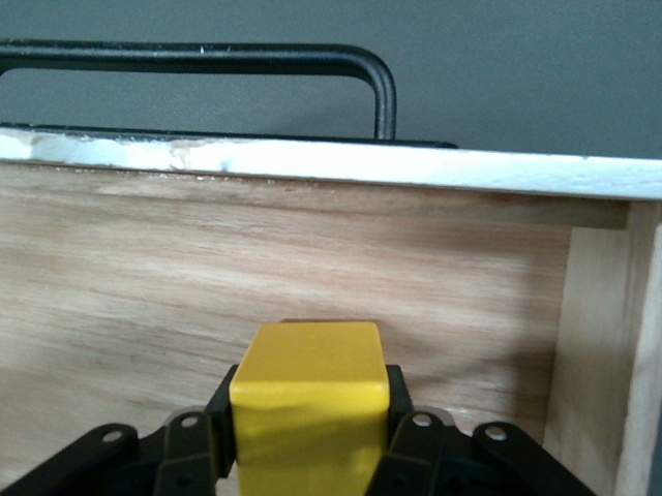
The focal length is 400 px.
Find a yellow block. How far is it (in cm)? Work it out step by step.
Location: (308, 388)
Edge pixels: (233, 409), (387, 409)
Apparent size = 387 - 233 = 154 px
True size ≈ 4.6 cm
Depth = focal length * true size / apparent size = 400 * 4.6 / 154 = 11.9 cm
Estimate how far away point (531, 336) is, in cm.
16.4
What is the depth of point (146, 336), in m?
0.186
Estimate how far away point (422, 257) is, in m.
0.164
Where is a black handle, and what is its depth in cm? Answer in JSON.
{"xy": [19, 54], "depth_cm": 14.4}
